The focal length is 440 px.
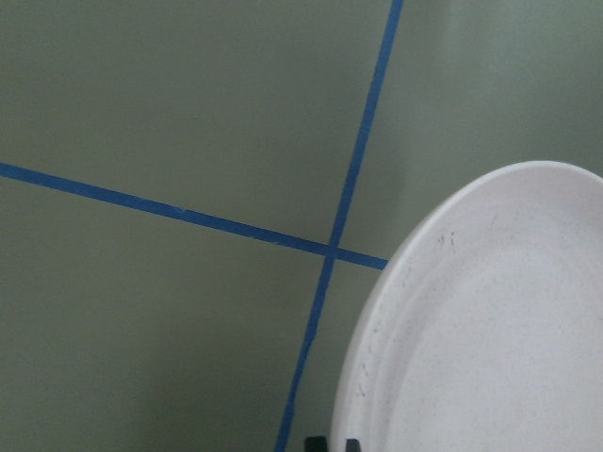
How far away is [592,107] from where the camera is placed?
431mm

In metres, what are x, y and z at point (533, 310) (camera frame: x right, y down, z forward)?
(0.118, 0.042, 0.223)

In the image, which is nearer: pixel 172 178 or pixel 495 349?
pixel 495 349

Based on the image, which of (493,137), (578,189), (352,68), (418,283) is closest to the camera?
(418,283)

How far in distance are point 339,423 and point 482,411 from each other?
0.094 metres

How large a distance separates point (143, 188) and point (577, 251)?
30.5cm

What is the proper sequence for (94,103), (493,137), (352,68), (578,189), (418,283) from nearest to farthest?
(418,283), (578,189), (94,103), (352,68), (493,137)

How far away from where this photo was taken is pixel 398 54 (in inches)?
15.43

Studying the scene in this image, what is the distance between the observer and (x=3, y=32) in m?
0.333

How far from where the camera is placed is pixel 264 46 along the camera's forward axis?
0.370m

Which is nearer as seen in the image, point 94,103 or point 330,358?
point 94,103

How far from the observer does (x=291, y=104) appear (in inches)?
14.80

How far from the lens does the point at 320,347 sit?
15.29 inches

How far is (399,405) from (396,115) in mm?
274

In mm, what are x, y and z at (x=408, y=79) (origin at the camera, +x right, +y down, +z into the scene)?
(96, -134, 395)

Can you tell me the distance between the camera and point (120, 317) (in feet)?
1.166

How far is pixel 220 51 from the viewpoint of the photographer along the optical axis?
1.193ft

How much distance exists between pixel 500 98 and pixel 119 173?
34.8 cm

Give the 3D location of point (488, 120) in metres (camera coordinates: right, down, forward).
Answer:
(0.175, -0.102, 0.410)

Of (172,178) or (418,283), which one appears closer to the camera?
(418,283)

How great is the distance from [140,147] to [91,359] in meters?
0.175

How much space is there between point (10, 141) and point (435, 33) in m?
0.368

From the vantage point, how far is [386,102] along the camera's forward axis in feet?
1.285
